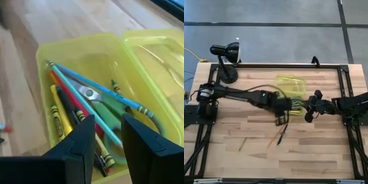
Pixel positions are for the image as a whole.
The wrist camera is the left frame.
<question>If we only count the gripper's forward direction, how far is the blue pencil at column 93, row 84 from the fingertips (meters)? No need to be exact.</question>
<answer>0.14 m</answer>
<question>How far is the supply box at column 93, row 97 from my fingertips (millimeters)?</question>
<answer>130 mm</answer>
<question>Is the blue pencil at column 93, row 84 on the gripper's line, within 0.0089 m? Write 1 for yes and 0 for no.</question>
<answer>0</answer>
